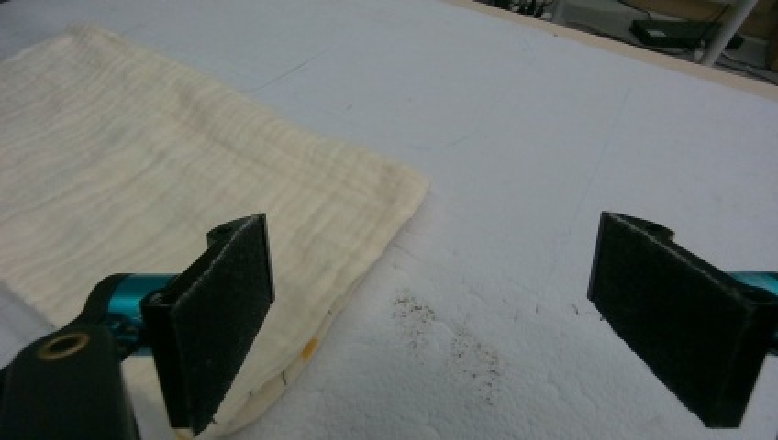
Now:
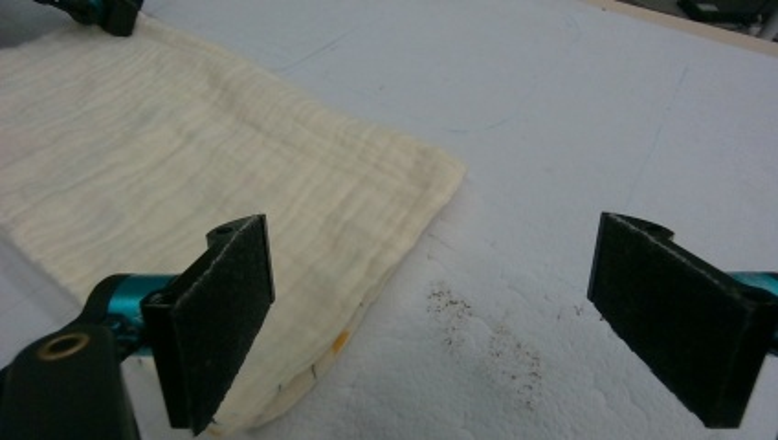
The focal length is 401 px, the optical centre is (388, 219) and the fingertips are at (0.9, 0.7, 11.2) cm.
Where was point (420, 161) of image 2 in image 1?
[386, 177]
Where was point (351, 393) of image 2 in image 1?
[320, 397]
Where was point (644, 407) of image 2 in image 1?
[593, 398]
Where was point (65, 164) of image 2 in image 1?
[31, 184]
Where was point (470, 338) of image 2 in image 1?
[434, 340]
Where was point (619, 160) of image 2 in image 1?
[570, 173]
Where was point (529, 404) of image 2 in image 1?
[489, 400]
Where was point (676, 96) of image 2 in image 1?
[621, 114]
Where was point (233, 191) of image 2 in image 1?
[205, 208]
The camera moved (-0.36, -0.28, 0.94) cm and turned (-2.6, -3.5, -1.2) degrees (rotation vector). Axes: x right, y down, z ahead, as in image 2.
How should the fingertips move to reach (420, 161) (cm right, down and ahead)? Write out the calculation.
Match in image 1: (386, 177)
Lens distortion: small
With the camera's turn undone = (386, 177) rotated by (2.6, 3.5, 1.2) degrees = (412, 159)
Shift in x = 412 - 420 = -8 px, too small to triangulate
Estimated depth ~ 20.1 cm
Right of the camera = (x - centre x) * depth / focal length = (420 - 388) * 20.1 / 401 = 1.6 cm
Down from the camera = (y - centre y) * depth / focal length = (161 - 219) * 20.1 / 401 = -2.9 cm
Offset = (right, down, depth) - fingertips = (1.6, -2.9, 20.1) - (0.9, 0.7, 11.2) = (0.7, -3.6, 8.9) cm
Would closing now pinch that exact spot? no
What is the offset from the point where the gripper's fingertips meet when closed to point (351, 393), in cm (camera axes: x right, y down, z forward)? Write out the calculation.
Match in image 1: (320, 397)
Lens distortion: small
With the camera's turn undone = (320, 397) rotated by (2.6, 3.5, 1.2) degrees = (343, 373)
Shift in y = 373 - 393 = -20 px
Pixels from centre = 373 - 219 = 154 px
Depth = (focal length * move down - pixels from centre * move ahead) / shift = (401 * (-0.28) - 154 * 0.94) / (-20) = (-112.28 - 144.76) / (-20) = -257.04 / (-20) = 12.9 cm
Right of the camera = (x - centre x) * depth / focal length = (351 - 388) * 12.9 / 401 = -1.2 cm
Down from the camera = (y - centre y) * depth / focal length = (393 - 219) * 12.9 / 401 = 5.6 cm
Offset = (right, down, depth) - fingertips = (-1.2, 5.6, 12.9) - (0.9, 0.7, 11.2) = (-2.1, 4.9, 1.7) cm
Would closing now pinch that exact spot? no
